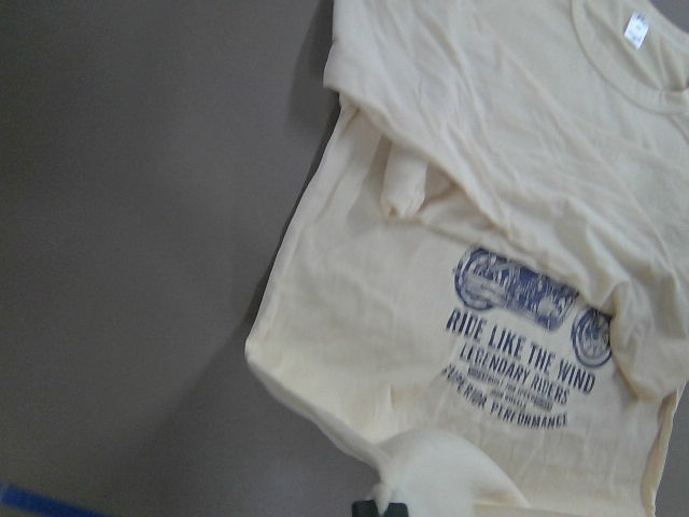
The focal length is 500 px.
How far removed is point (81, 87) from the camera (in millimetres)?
284

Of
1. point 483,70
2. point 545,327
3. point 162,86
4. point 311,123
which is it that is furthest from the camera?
point 545,327

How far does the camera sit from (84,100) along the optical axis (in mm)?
285

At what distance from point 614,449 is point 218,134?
417 mm

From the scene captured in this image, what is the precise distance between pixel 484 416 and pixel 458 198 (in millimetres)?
167

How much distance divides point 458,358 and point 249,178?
0.200m

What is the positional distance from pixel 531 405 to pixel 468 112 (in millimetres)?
234

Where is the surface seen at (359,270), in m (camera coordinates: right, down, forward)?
(0.010, 0.007, 0.350)

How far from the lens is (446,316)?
37.1 cm

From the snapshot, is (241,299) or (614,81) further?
(614,81)

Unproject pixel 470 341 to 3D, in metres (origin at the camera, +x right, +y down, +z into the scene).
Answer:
(0.095, 0.061, 0.377)

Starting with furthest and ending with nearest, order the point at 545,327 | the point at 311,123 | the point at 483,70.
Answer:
1. the point at 545,327
2. the point at 483,70
3. the point at 311,123

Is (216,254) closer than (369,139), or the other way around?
(216,254)

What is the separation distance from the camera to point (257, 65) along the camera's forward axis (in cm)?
31.7

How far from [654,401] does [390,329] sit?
10.88 inches

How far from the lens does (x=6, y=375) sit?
0.910 feet

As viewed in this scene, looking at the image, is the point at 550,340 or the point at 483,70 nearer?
the point at 483,70

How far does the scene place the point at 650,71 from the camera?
0.430 m

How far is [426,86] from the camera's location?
354mm

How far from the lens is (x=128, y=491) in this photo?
0.301 m

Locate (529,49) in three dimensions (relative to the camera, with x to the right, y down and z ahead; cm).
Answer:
(14.1, -16.3, 38.4)

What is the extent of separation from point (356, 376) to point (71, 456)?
18.1cm

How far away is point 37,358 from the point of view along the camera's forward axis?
282mm
